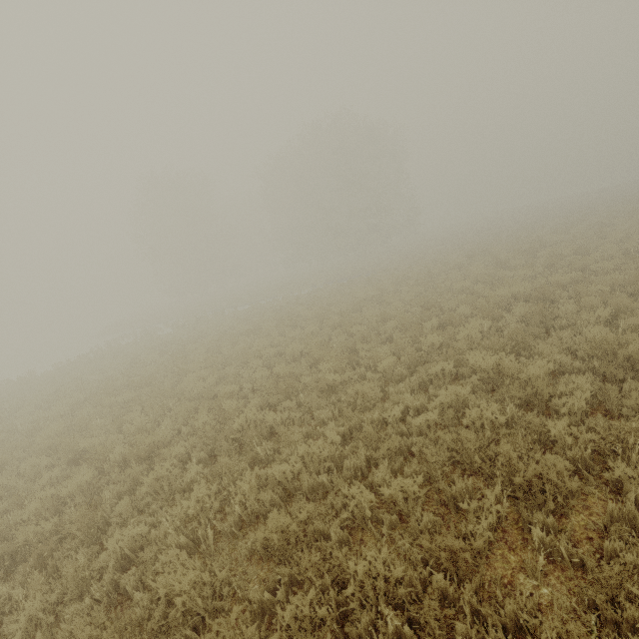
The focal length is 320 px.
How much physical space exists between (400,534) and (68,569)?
440 centimetres

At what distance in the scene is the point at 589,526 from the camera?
11.5ft

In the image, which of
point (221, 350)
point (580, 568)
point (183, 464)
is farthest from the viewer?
point (221, 350)

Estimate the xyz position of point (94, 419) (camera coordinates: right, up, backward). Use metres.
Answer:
(-7.17, -3.20, -10.18)

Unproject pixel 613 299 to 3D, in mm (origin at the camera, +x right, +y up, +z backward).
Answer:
(6963, 485, -7566)

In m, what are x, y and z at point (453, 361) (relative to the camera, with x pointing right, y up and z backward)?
(3.11, -0.98, -7.40)

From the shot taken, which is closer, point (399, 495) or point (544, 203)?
point (399, 495)

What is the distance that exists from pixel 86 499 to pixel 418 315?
10.1m

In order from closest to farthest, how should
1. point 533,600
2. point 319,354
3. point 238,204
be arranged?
point 533,600 < point 319,354 < point 238,204

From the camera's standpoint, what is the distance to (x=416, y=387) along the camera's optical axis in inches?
278

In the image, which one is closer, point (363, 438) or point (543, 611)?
point (543, 611)

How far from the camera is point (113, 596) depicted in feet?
13.8

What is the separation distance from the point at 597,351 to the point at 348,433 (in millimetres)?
4942

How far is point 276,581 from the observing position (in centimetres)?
368

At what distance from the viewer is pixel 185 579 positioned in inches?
138

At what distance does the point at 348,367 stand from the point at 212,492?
4.63m

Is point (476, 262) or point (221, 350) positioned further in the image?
point (476, 262)

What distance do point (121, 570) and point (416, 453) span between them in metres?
4.66

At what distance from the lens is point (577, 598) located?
2982 millimetres
